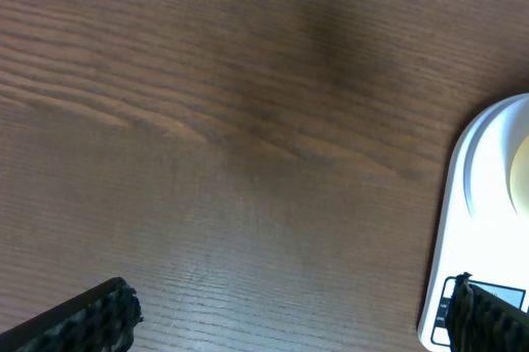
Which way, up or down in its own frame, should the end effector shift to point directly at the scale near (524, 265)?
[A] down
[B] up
[A]

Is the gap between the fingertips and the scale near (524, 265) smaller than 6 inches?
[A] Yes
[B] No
[B]

